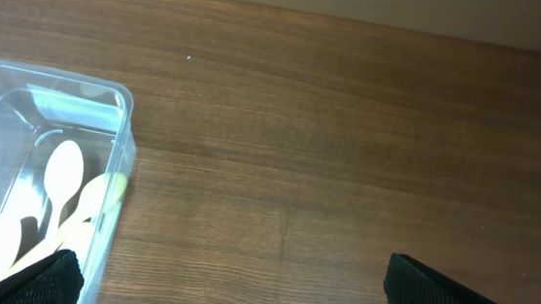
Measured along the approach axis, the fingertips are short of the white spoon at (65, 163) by 0.208 m.
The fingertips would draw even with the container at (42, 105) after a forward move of 0.229 m.
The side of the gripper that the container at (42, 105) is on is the left.
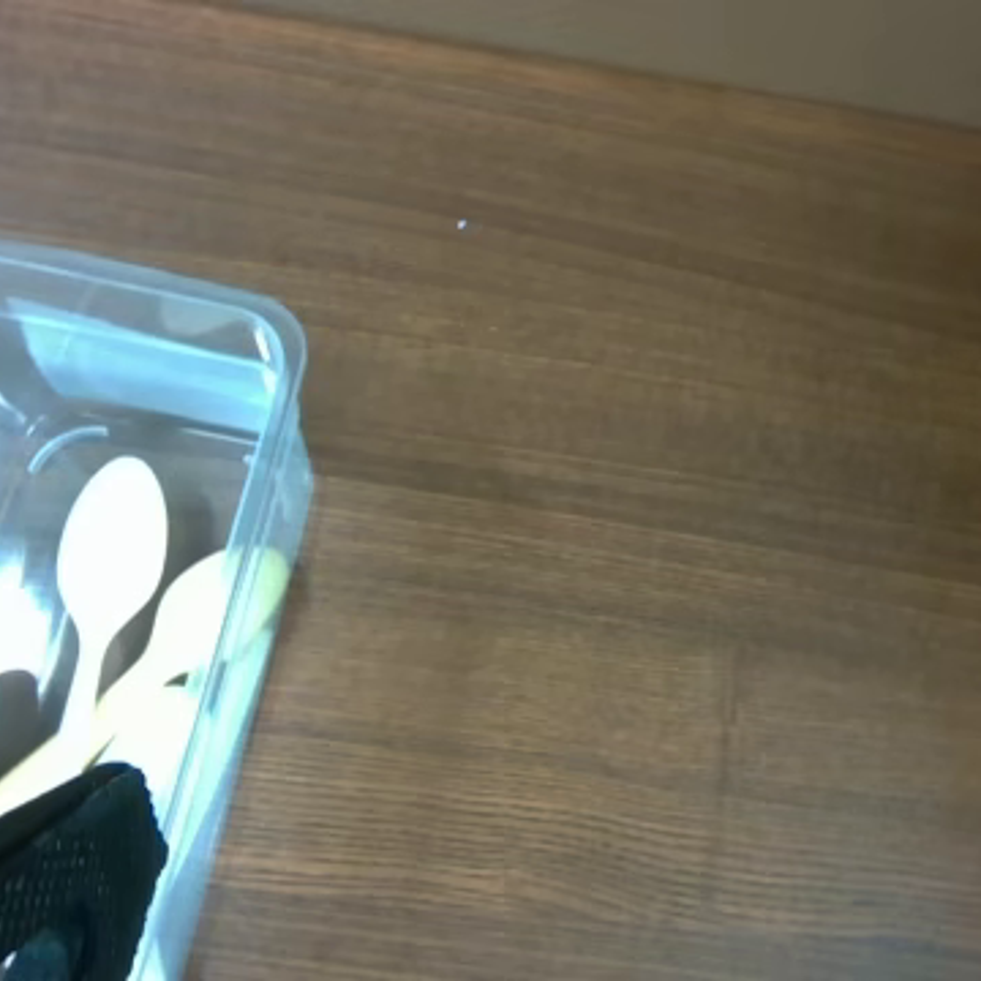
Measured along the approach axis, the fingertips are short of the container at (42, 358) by 0.228 m.
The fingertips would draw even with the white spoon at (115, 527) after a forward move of 0.207 m.
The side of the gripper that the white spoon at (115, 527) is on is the left.
